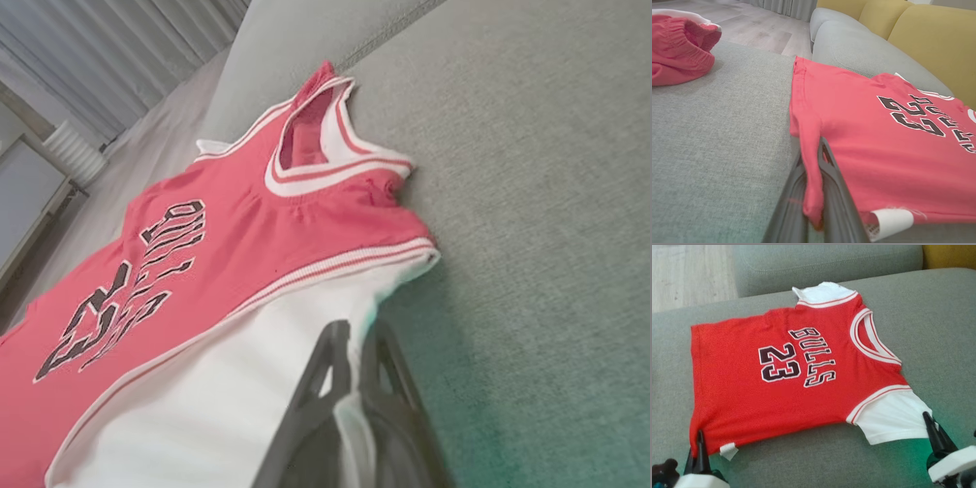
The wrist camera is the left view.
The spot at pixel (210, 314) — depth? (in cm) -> Looks like 21.7 centimetres.
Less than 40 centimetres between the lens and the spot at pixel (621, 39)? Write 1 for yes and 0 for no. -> 1
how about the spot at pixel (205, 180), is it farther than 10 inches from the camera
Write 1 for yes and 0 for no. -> 1
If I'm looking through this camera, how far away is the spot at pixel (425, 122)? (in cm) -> Around 25.3 centimetres.
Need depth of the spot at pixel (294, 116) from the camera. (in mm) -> 336 millimetres.
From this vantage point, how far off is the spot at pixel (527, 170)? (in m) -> Looks like 0.186 metres.
